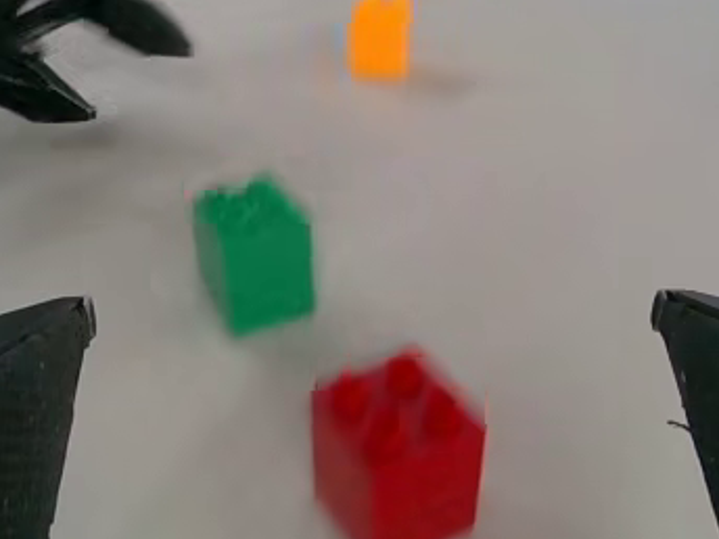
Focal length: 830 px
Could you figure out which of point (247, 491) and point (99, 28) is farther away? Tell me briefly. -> Point (99, 28) is deeper.
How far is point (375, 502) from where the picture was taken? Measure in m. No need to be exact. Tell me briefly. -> Estimated at 0.18 m.
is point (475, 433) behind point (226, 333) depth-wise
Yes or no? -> No.
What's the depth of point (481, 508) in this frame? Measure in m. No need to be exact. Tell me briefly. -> Somewhere near 0.22 m.
